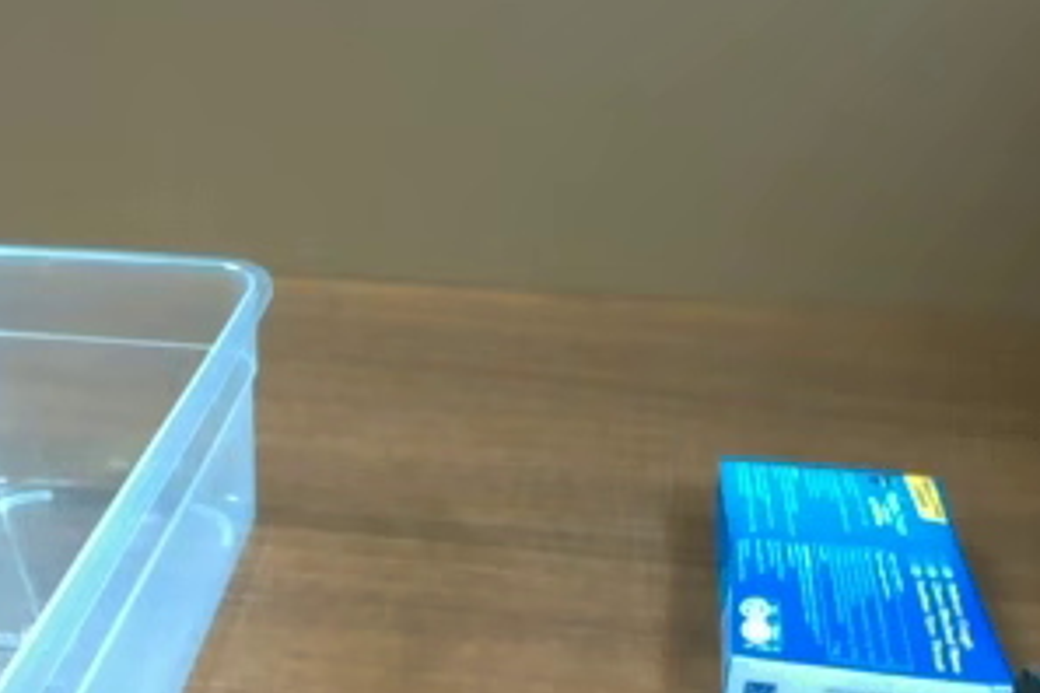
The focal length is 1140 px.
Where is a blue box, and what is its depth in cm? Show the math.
Position in the image: (859, 635)
Edges: (724, 593), (986, 614)
Size in pixels = √((986 − 724)² + (614 − 593)²) = 263 px
True size ≈ 8.0 cm
Distance from the camera = focal length × true size / size in pixels = 1140 × 8.0 / 263 = 34.7 cm
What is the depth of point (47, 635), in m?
0.236
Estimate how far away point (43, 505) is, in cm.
43.7
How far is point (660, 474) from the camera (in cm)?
47.4
